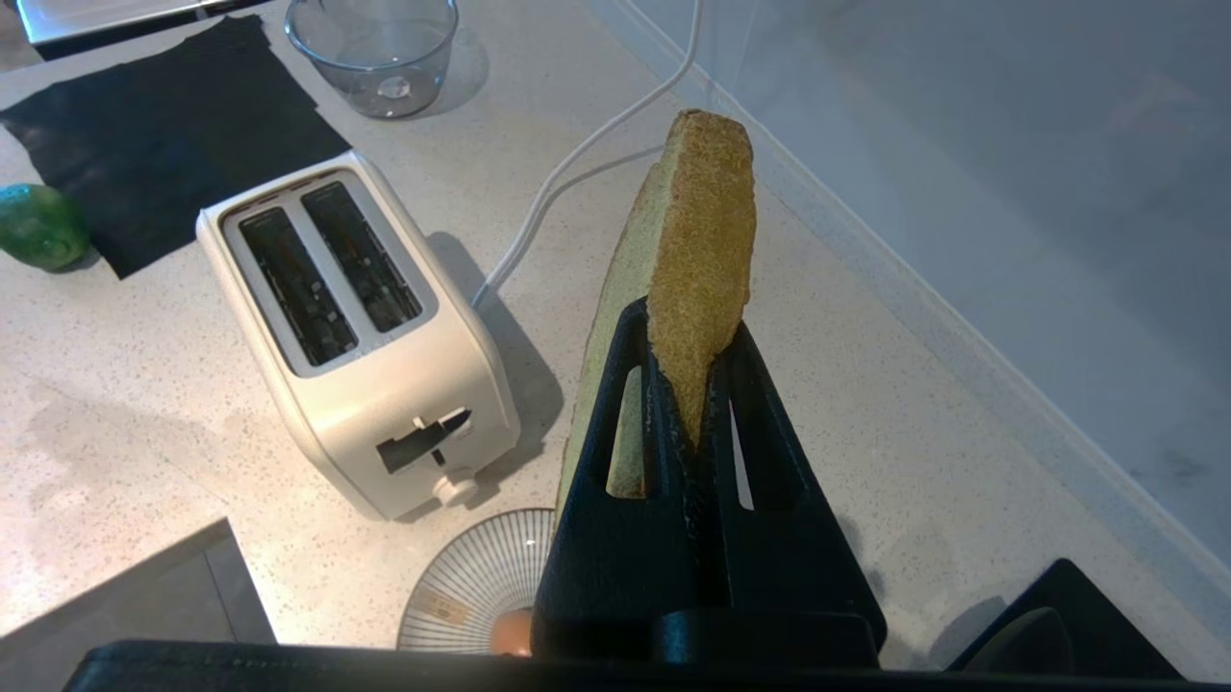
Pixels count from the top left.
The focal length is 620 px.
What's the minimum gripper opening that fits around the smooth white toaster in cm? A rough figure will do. 12
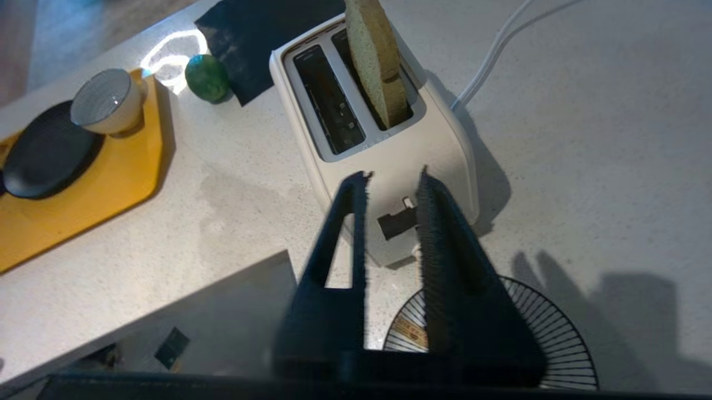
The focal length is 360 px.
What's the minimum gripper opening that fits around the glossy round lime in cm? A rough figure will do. 6
